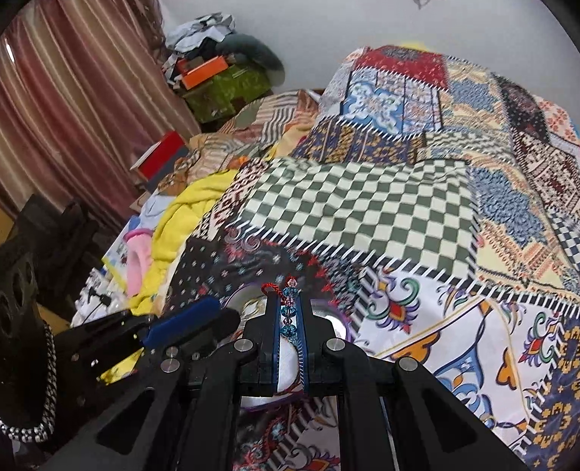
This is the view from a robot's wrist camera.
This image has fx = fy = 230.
Please tell me the depth of the spot at [238, 246] as seen from the camera. (Unit: inches) Tell me briefly.
I'd say 9.5 in.

Estimate the distance between the camera and the spot at [180, 86]. (Unit: inches) Tell me briefly.
Estimated at 47.0 in.

Looking at this photo, what's the depth of the spot at [466, 237]? (Unit: inches) Tell me briefly.
Looks like 6.1 in.

